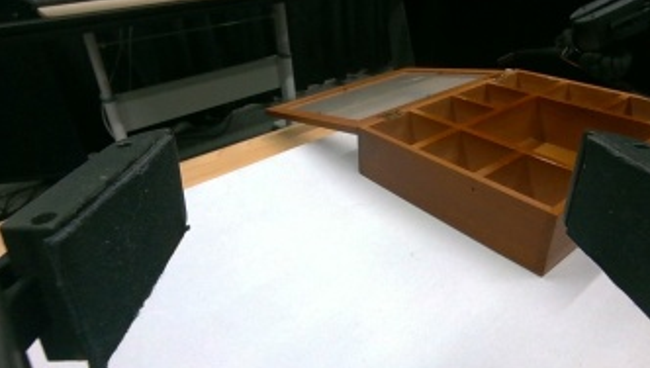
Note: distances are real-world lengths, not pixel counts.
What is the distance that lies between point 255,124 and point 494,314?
6.817 ft

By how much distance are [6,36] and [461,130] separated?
3.253 feet

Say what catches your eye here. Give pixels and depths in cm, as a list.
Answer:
- box (459,196): 32.0 cm

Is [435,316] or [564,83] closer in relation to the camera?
[435,316]

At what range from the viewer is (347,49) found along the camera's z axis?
2672 millimetres

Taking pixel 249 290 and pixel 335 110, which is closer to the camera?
pixel 249 290

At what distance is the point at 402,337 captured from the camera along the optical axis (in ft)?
0.830

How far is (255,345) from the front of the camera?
25.9 centimetres

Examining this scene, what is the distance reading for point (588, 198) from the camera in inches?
3.50

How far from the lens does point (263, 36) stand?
7.453ft

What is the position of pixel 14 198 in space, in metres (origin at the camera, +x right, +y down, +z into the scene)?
(-1.254, 0.058, 1.774)

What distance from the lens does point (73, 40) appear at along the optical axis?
1571 mm

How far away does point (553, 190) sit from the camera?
32.0 cm

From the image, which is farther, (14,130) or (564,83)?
(14,130)

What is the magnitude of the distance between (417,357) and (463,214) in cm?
12.3

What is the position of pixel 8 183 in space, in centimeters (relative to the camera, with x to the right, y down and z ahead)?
(-121.3, -0.5, 168.1)

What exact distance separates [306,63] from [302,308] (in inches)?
95.07

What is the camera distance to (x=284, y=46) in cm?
179.7
